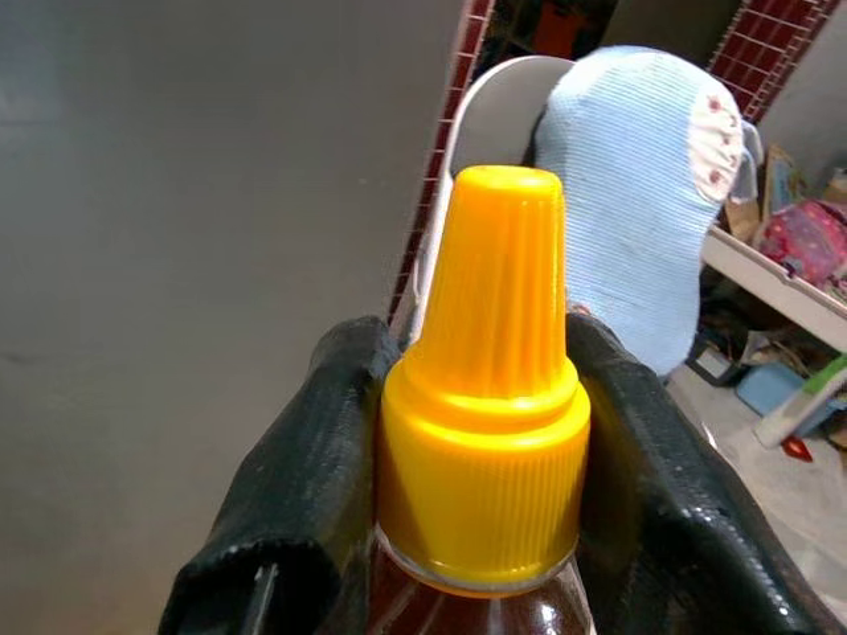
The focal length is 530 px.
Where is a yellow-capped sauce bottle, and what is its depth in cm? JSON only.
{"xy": [486, 396], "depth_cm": 6.5}
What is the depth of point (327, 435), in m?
0.06
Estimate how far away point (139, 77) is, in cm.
20.5
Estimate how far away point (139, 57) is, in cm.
20.0
